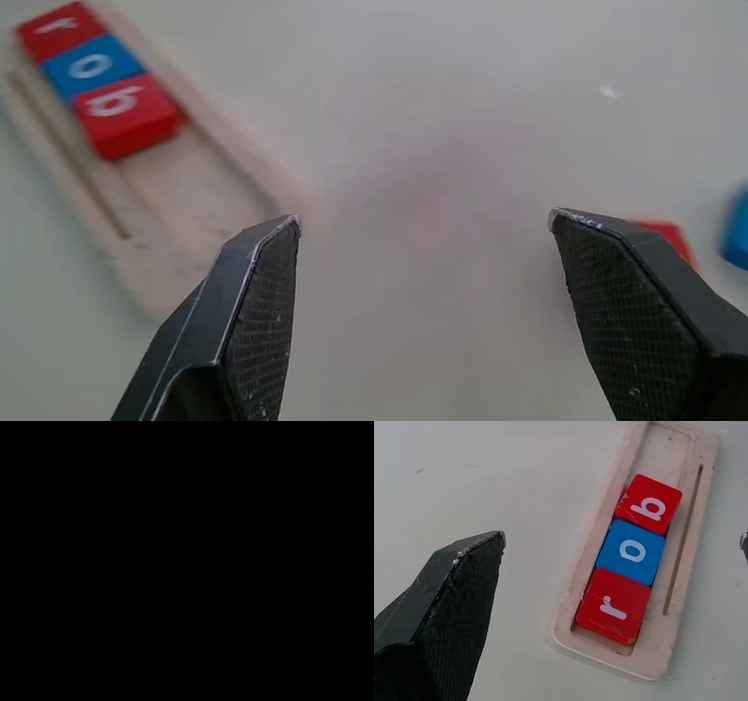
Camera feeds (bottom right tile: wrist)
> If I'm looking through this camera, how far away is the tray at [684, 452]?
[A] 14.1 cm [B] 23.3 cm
B
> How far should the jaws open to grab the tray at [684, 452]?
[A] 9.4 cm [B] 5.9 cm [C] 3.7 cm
B
